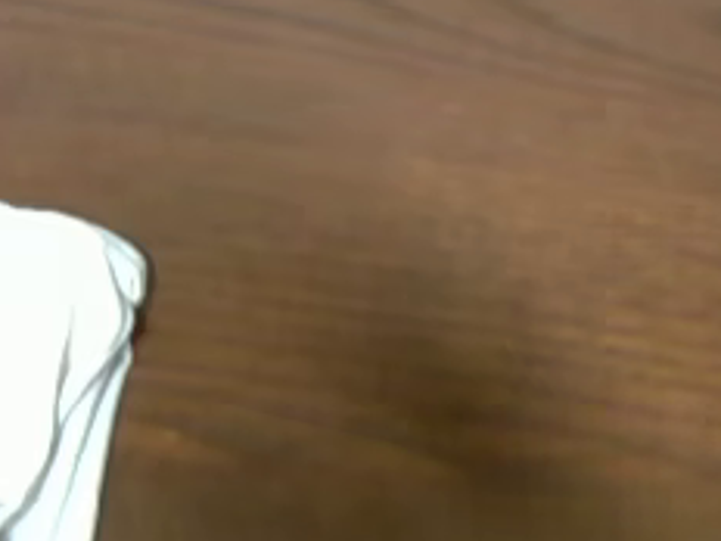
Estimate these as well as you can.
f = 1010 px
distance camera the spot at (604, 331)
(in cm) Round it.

39 centimeters

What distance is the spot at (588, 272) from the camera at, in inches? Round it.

16 inches

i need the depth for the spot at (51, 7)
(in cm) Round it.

48 centimeters

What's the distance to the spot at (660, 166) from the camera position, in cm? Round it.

44 centimeters

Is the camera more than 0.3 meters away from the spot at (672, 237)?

Yep

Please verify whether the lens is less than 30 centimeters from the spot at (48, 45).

Nope

